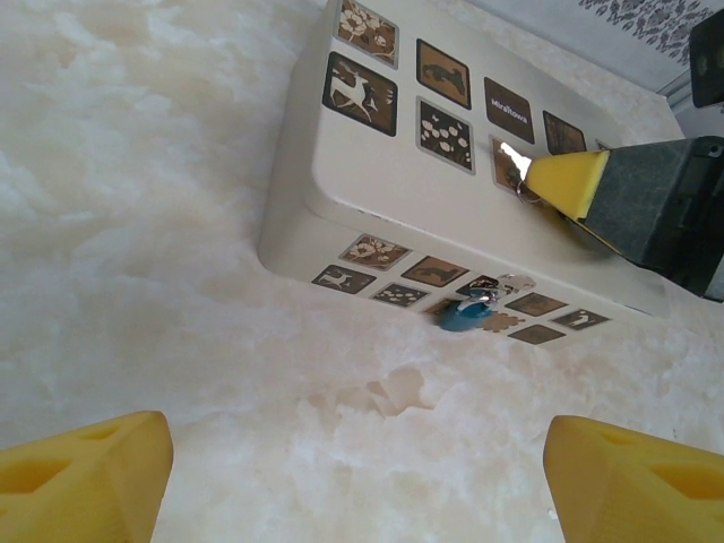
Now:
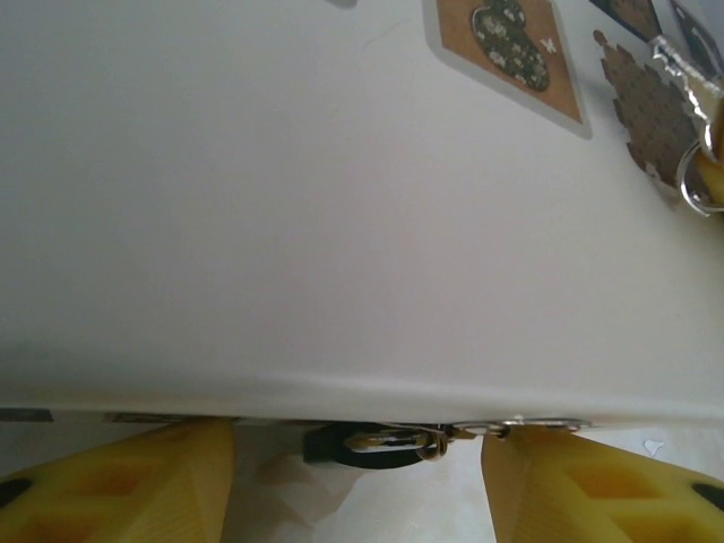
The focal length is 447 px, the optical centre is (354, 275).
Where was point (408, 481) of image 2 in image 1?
[433, 419]
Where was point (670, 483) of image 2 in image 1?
on the gripper
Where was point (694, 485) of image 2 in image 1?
on the gripper
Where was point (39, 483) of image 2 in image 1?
on the gripper
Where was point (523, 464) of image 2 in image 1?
on the gripper
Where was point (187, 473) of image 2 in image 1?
on the gripper
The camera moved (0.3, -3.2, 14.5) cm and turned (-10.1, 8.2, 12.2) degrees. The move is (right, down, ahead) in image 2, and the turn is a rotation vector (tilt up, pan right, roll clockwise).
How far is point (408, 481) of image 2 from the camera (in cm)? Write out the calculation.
In image 1: (433, 419)
Lens distortion: small
Without the rotation = (433, 419) rotated by (10.1, -8.2, -12.2) degrees = (386, 323)
Disparity in y = 323 - 481 = -158 px
Pixels from centre = 323 - 275 = 48 px
Depth = (focal length * move down - pixels from centre * move ahead) / disparity = (447 * (-3.2) - 48 * 14.5) / (-158) = (-1430.4 - 696) / (-158) = -2126.4 / (-158) = 13.5 cm
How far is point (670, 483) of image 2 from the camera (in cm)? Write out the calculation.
In image 1: it moves with the camera, so can't triangulate
Depth by eye: about 6.4 cm
